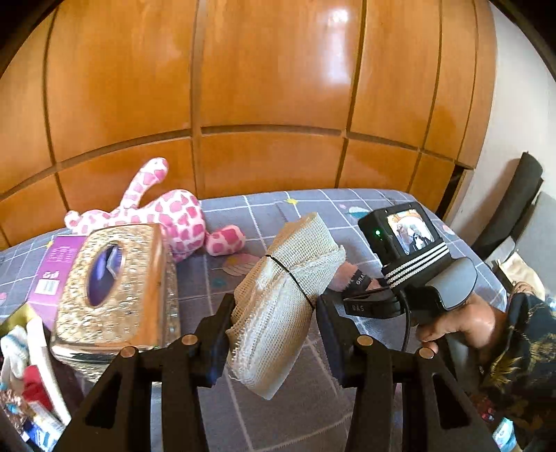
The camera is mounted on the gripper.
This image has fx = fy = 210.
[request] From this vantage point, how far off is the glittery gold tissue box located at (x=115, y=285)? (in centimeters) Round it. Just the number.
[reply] 14
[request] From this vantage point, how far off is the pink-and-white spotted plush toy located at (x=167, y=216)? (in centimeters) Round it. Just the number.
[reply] 24
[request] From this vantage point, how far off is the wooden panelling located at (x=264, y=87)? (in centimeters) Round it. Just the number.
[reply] 37
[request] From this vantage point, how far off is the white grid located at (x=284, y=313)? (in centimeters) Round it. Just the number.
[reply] 10
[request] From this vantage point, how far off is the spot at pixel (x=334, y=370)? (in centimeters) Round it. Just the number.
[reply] 7
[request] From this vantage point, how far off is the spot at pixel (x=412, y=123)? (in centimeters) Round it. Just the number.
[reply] 54
